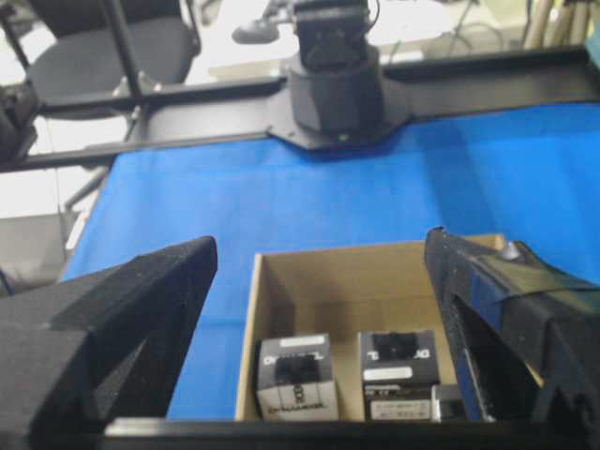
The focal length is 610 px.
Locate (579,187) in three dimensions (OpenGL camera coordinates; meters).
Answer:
(0.317, 0.052, -0.678)

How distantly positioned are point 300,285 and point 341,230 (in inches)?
4.75

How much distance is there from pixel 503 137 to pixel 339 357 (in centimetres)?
40.7

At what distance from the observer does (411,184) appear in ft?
2.353

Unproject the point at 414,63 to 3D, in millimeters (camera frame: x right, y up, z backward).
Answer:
(184, 263, -941)

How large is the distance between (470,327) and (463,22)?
1.149m

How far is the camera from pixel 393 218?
67.0cm

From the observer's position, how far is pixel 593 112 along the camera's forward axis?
2.614ft

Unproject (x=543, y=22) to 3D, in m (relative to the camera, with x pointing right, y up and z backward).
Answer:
(0.444, 0.380, -1.090)

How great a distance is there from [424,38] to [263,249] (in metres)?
0.667

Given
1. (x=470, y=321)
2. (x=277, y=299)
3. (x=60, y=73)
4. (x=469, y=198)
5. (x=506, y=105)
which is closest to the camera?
(x=470, y=321)

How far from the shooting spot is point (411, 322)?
0.547m

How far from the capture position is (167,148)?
0.847 meters

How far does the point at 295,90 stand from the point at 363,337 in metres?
0.430

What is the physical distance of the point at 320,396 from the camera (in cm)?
45.5

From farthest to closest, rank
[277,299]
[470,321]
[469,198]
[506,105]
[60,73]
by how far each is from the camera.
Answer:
[60,73]
[506,105]
[469,198]
[277,299]
[470,321]

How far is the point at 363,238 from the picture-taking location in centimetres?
64.9

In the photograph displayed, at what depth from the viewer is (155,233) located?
0.696m

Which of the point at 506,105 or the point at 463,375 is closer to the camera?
the point at 463,375

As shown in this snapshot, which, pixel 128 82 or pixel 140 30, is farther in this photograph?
pixel 140 30

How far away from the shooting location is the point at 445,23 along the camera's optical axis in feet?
3.820

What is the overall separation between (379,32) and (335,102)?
45.7cm
